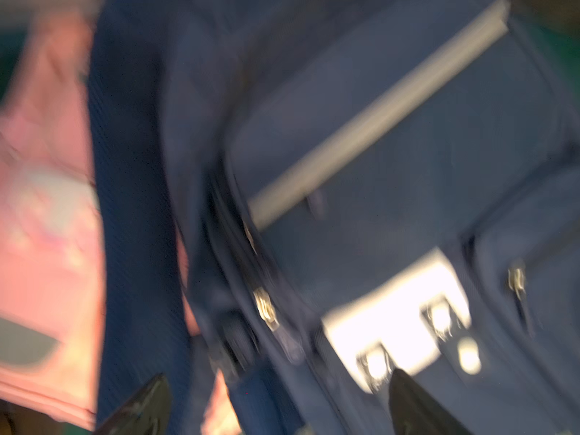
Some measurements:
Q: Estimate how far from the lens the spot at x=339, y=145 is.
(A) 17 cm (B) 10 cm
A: (A)
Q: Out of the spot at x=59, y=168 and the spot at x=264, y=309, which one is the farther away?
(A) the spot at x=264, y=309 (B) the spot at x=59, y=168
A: (B)
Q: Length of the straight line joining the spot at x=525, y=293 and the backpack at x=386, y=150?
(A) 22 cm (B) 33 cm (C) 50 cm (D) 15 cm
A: (D)
